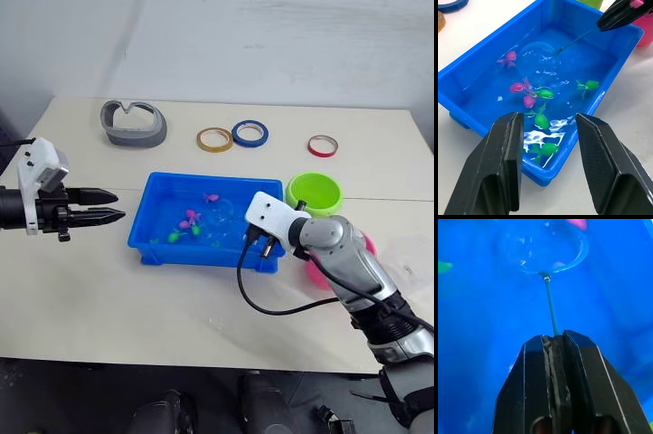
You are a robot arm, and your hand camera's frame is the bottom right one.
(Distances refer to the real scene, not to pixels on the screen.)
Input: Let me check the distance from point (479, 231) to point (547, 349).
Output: It comes to 150 millimetres.
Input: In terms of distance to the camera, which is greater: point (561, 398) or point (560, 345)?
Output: Point (560, 345) sits farther back.
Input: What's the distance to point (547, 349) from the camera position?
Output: I'd estimate 80 millimetres.
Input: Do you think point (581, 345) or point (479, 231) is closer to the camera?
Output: Pretty sure it's point (581, 345).
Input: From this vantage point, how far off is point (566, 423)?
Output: About 63 millimetres from the camera.
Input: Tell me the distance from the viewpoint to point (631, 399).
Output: Approximately 62 millimetres.
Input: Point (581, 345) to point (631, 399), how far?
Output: 22 millimetres or so.
